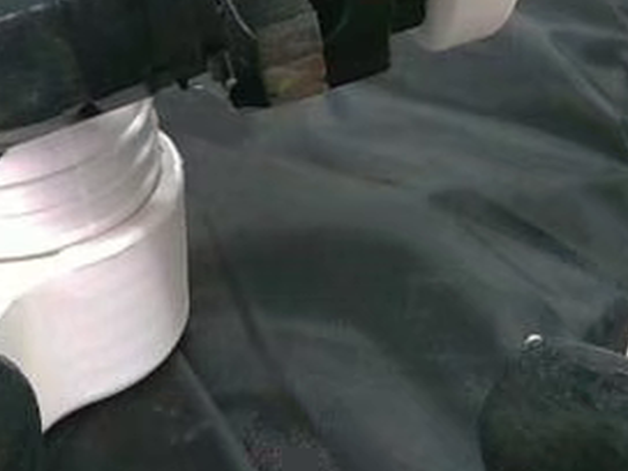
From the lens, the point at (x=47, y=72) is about 11 centimetres away.
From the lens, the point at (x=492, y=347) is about 17 centimetres away.
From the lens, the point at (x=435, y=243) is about 20 centimetres away.
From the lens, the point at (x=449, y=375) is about 17 centimetres away.
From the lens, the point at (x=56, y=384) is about 15 centimetres away.
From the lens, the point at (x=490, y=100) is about 25 centimetres away.
